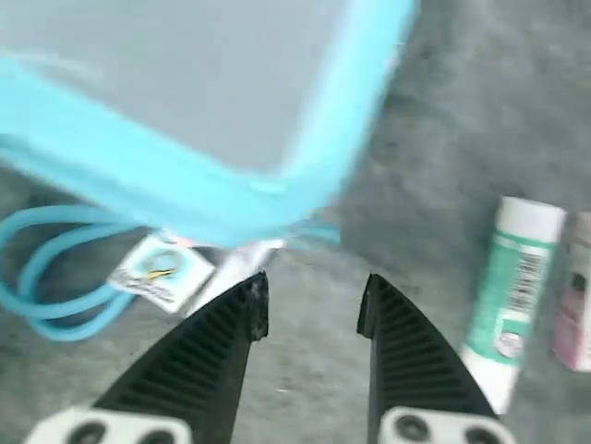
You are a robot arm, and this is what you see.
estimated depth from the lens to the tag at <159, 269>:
6.2 inches
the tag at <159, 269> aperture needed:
1.2 inches
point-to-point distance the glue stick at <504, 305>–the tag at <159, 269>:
5.0 inches
